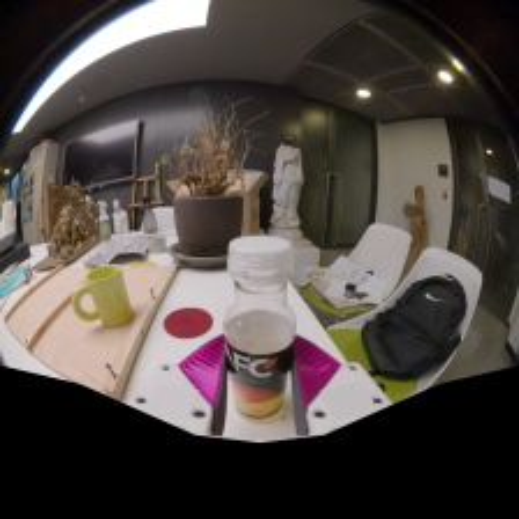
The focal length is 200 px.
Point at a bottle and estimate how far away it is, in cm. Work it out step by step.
Pixel: (260, 325)
Opposite edges: (225, 329), (295, 329)
Span in the image = 295 - 225 = 70 px
Real span ≈ 3.8 cm
Depth = focal length · real span / span in the image = 200 · 3.8 / 70 = 10.9 cm
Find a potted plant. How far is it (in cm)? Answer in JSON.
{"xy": [207, 167], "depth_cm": 58.7}
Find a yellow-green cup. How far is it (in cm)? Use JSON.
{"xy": [105, 286], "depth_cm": 25.8}
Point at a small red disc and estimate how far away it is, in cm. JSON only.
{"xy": [186, 323], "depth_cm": 32.9}
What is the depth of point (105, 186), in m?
2.062
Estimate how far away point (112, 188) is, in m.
2.114
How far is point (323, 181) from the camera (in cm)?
310.4
